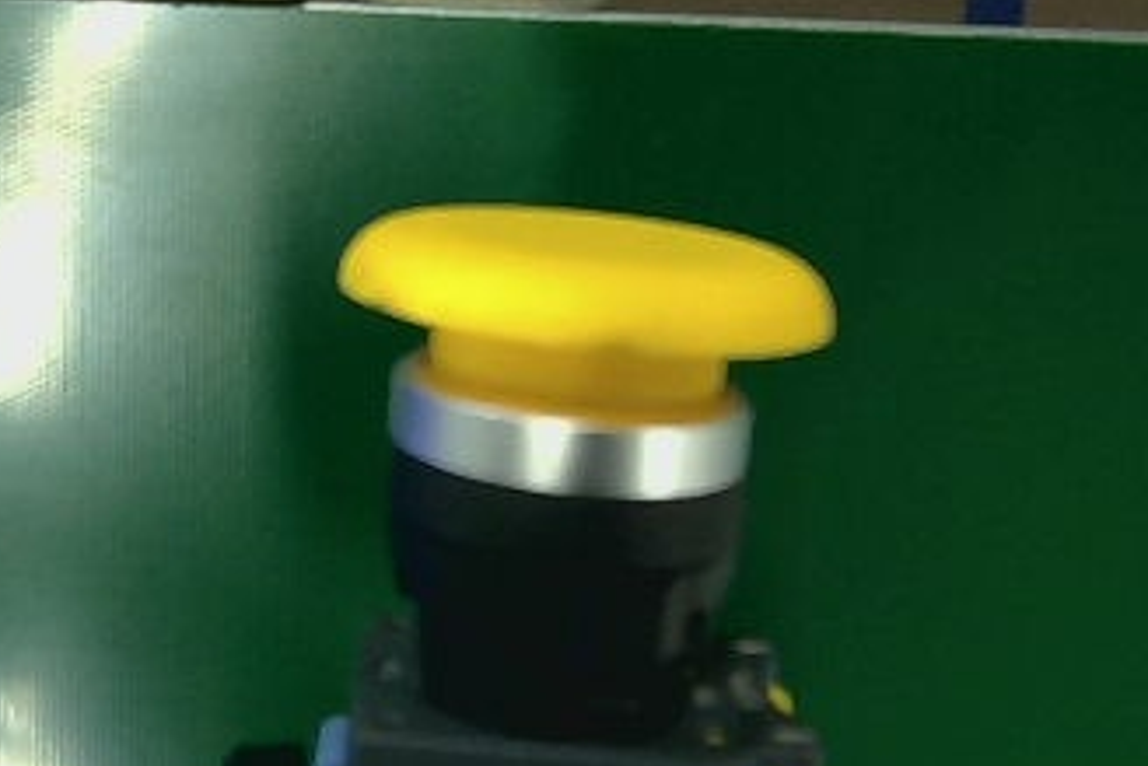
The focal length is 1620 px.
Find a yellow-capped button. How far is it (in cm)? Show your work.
Location: (575, 313)
Opposite edges: (342, 286), (829, 339)
Apparent size = √((829 − 342)² + (339 − 286)²) = 490 px
Physical size ≈ 4.0 cm
Depth = focal length × physical size / apparent size = 1620 × 4.0 / 490 = 13.2 cm
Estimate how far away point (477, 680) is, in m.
0.125
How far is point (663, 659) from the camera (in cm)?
12.4
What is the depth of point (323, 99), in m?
0.210
